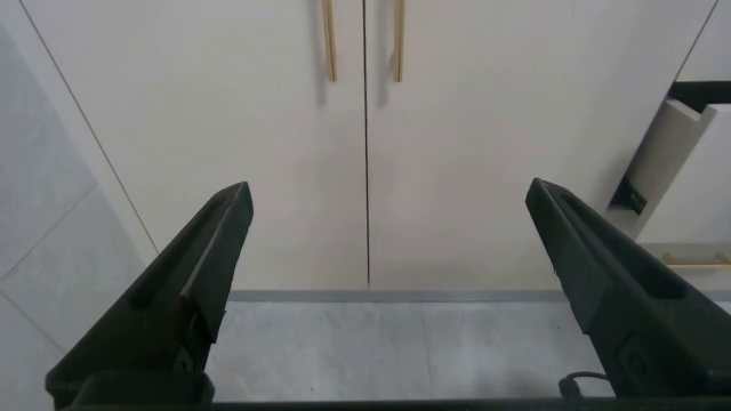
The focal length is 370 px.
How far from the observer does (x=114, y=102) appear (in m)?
0.516

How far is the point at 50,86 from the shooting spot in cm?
50.5

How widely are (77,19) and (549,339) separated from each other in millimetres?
970

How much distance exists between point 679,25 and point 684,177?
19.1 centimetres

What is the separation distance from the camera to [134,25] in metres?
0.451

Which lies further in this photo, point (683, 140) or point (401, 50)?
point (683, 140)

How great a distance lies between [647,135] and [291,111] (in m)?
0.525

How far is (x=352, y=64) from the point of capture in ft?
1.563

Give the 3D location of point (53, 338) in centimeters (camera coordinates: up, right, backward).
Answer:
(-18.2, -43.9, -52.5)

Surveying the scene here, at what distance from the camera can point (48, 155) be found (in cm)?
51.8

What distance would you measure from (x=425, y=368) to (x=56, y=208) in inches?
27.12

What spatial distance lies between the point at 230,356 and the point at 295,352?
0.135 meters

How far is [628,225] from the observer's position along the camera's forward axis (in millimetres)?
602

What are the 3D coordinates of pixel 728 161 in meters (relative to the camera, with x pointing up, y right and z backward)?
(0.062, 0.464, -0.472)

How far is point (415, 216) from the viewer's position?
2.105 ft

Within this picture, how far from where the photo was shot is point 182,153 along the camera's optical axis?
0.568m

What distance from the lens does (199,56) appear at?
1.553 ft

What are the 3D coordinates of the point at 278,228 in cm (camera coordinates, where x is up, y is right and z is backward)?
(-3.3, -15.1, -66.5)

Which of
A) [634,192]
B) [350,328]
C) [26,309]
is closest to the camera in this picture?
[26,309]

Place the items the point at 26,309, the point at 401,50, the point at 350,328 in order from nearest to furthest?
the point at 401,50
the point at 26,309
the point at 350,328

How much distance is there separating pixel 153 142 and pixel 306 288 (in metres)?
0.388

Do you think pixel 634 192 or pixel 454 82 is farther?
pixel 634 192

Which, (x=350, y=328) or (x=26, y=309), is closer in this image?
(x=26, y=309)
